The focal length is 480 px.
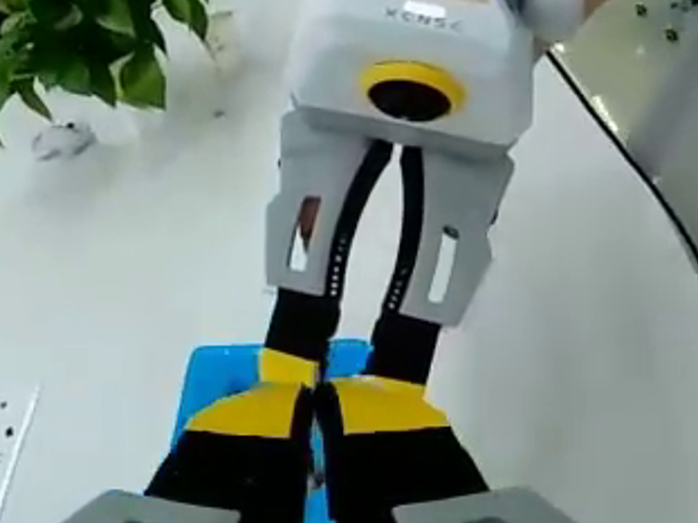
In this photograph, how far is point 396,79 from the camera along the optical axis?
0.367 ft

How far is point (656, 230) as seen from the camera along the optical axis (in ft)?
1.161

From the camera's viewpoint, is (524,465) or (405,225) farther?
(524,465)

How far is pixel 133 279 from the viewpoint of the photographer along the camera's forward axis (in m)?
0.437

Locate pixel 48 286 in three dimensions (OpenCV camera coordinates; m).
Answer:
(-0.327, 0.041, 0.450)

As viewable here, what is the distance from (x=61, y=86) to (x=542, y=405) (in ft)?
1.829

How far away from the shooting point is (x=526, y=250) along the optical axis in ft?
1.233

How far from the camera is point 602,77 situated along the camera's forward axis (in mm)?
1778

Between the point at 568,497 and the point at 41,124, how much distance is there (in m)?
0.970

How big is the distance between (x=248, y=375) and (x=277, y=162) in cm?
26.9

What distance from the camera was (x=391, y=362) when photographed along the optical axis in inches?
6.27

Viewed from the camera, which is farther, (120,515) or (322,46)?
(322,46)

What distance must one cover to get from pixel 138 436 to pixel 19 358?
18.0cm

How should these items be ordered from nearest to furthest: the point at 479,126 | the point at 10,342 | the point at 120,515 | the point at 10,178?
1. the point at 120,515
2. the point at 479,126
3. the point at 10,342
4. the point at 10,178

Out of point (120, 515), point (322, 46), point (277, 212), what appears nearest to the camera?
point (120, 515)

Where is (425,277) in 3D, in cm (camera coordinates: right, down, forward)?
(2.6, 0.6, 16.1)

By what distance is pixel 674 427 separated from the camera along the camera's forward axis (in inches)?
9.93

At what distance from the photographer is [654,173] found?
404mm

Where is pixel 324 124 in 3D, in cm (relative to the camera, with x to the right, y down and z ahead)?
(-0.8, -4.6, 15.6)

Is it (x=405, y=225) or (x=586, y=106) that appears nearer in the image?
(x=405, y=225)

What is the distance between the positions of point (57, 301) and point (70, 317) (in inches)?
1.36

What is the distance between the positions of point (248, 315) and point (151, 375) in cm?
9.7

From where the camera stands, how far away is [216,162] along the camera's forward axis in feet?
1.773
